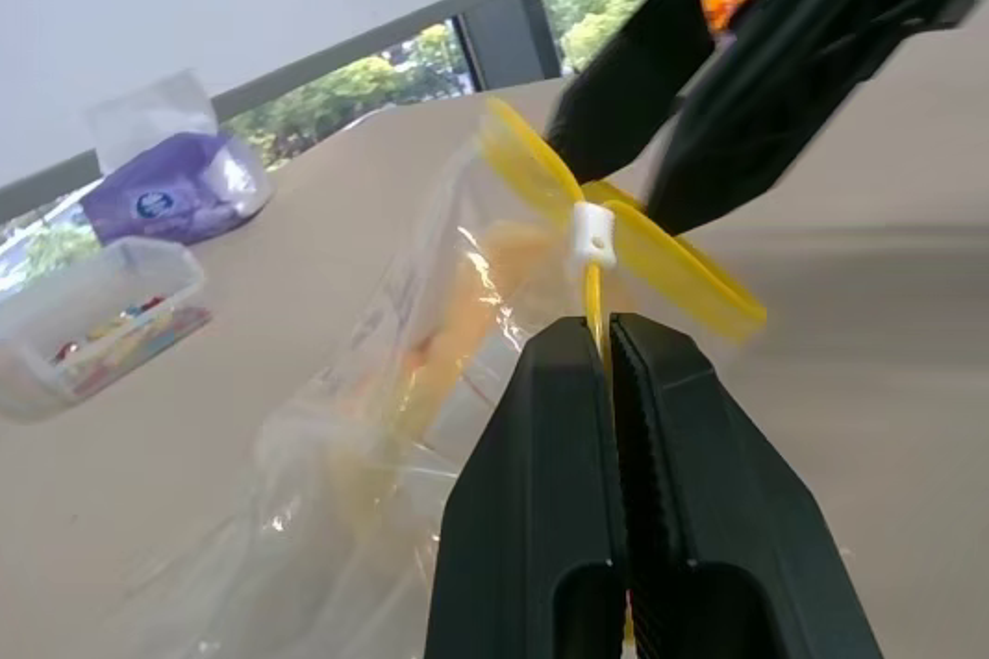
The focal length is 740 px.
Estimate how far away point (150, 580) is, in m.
0.229
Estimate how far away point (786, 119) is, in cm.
15.1
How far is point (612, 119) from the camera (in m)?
0.190
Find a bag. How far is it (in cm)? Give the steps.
Pixel: (182, 184)
Edge pixels: (80, 202), (236, 139)
Span in the image = √((236 − 80)² + (202 − 139)²) = 168 px
Real span ≈ 11.8 cm
Distance = focal length × real span ÷ span in the image = 740 × 11.8 ÷ 168 = 52.0 cm
